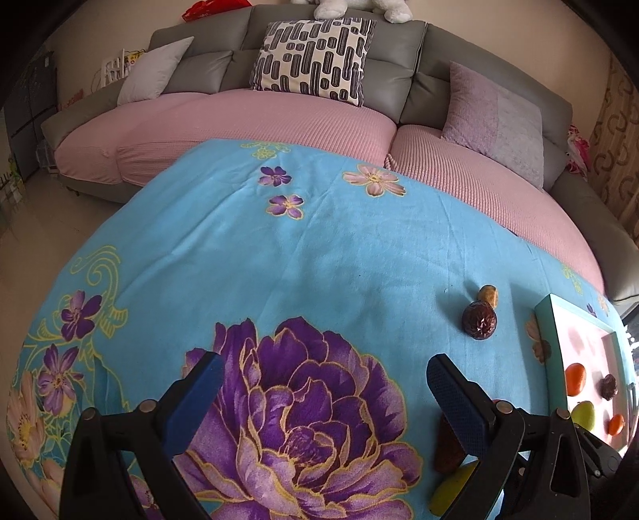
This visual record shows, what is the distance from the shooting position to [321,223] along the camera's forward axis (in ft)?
0.800

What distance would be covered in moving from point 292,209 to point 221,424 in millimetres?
209

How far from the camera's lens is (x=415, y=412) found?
0.145 meters

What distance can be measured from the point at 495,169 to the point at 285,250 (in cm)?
63.3

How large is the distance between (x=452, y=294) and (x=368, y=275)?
0.089m

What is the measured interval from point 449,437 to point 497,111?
864 mm

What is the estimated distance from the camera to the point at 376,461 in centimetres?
12.5

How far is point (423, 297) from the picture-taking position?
210mm

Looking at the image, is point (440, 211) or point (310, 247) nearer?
point (310, 247)

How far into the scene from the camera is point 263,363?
152mm

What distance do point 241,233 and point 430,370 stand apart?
193 mm

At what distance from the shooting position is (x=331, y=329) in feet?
0.580

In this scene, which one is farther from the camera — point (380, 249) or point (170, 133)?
point (170, 133)

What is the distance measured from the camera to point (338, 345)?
0.170m

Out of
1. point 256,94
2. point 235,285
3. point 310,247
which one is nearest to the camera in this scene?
point 235,285

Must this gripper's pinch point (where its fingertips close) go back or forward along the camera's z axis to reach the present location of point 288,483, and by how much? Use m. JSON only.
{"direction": "back", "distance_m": 0.021}

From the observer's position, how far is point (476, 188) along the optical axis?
1.294 ft

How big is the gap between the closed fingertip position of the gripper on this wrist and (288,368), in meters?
0.039

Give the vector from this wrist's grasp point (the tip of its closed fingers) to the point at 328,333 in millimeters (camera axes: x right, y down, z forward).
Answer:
(3, 2, 44)

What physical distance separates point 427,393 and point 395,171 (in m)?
0.402

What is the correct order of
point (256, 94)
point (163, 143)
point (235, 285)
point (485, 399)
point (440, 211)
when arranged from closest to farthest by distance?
point (485, 399)
point (235, 285)
point (440, 211)
point (163, 143)
point (256, 94)

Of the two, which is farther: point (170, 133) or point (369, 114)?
point (369, 114)

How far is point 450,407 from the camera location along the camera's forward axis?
83 mm

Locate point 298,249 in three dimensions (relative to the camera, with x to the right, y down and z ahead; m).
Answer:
(-0.023, -0.029, 0.219)

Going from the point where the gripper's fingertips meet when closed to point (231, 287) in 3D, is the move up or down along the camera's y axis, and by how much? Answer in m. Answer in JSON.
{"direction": "up", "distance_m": 0.030}

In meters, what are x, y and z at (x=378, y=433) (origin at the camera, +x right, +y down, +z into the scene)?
(0.035, 0.099, 0.135)

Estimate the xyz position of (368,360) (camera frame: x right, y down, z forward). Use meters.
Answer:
(0.032, 0.055, 0.166)
